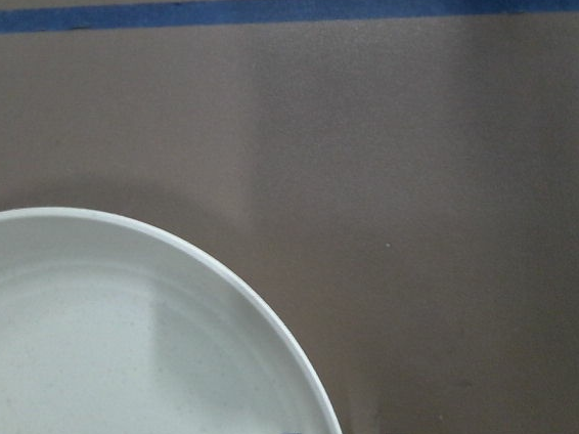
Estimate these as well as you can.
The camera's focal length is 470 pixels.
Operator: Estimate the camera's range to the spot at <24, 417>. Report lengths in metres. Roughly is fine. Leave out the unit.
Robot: 0.18
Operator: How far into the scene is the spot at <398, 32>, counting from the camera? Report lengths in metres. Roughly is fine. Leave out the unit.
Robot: 0.18
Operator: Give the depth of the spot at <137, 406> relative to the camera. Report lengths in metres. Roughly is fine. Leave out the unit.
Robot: 0.17
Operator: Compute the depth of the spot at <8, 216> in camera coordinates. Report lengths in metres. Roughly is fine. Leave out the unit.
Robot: 0.16
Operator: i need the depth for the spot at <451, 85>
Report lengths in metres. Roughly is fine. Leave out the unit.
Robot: 0.17
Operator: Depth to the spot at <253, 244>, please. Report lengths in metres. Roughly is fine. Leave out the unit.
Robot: 0.18
